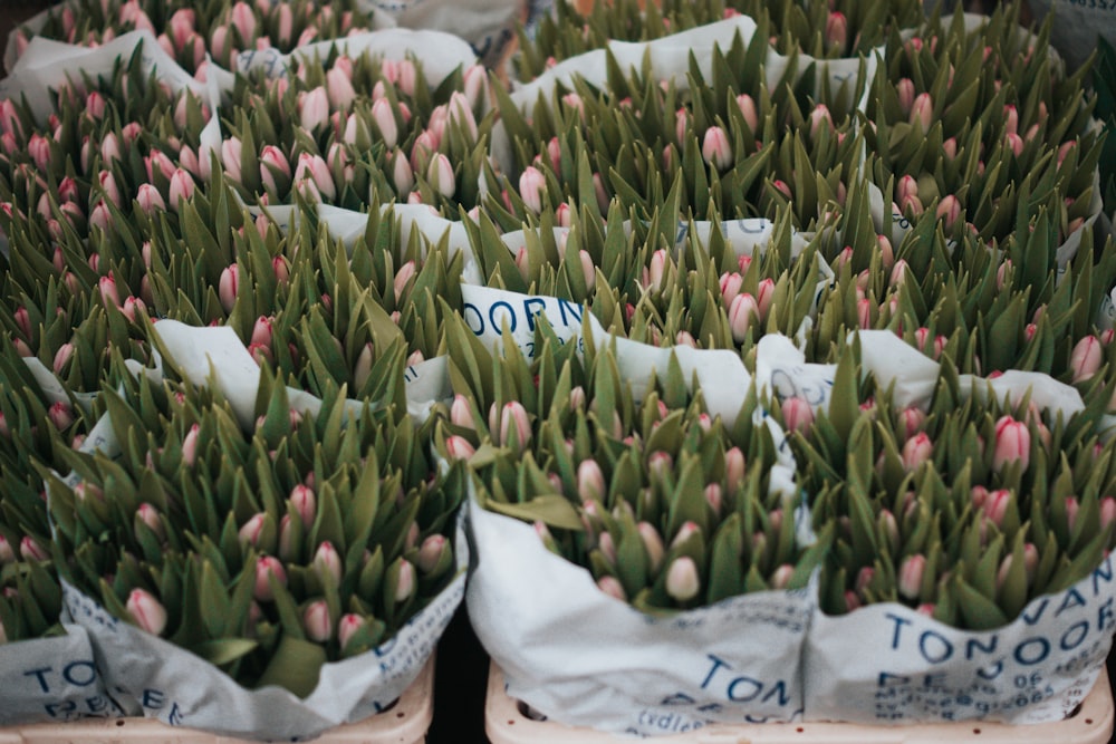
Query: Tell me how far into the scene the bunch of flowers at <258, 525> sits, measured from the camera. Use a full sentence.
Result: Seen from the camera, the bunch of flowers at <258, 525> lies at a depth of 109.1 cm.
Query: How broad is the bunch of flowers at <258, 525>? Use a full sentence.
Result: The true width of the bunch of flowers at <258, 525> is 26.4 cm.
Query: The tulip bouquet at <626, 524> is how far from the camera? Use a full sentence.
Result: The tulip bouquet at <626, 524> is at a depth of 106.5 cm.
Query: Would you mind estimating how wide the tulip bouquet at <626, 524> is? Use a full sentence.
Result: To fit around the tulip bouquet at <626, 524>, the fingers should spread 23.2 cm.
